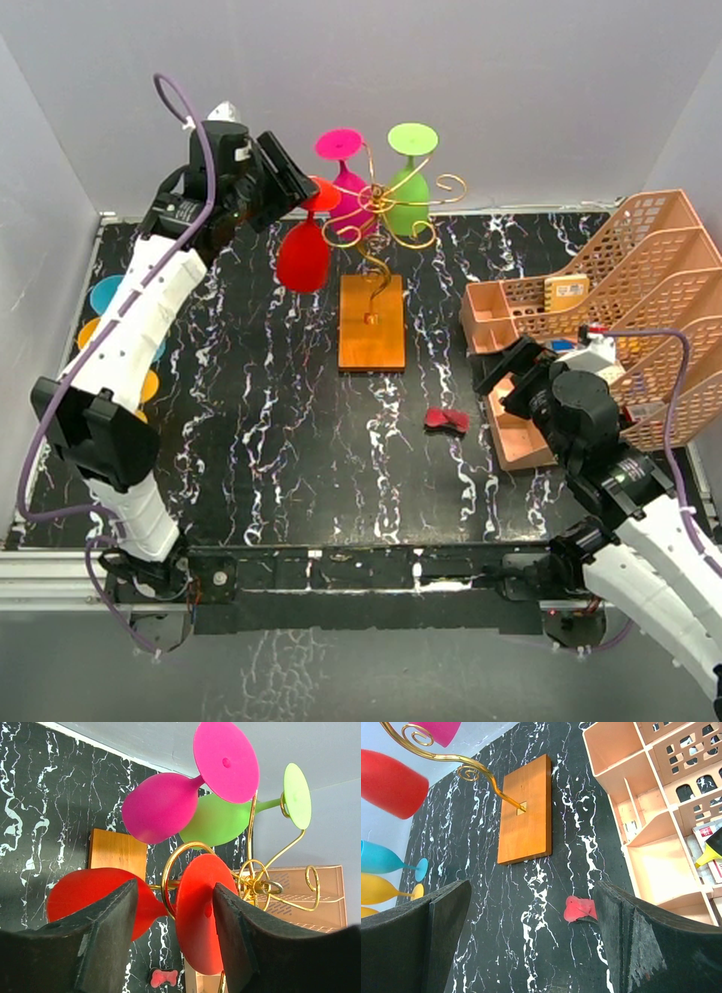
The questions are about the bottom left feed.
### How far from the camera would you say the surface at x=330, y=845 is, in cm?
66.0 cm from the camera.

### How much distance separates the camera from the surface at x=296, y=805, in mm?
The surface at x=296, y=805 sits about 248 mm away.

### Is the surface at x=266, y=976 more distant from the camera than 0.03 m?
Yes

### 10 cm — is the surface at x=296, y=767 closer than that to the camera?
No

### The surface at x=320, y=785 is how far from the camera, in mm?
I'd estimate 688 mm.

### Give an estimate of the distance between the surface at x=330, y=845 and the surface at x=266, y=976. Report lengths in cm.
74.4 cm

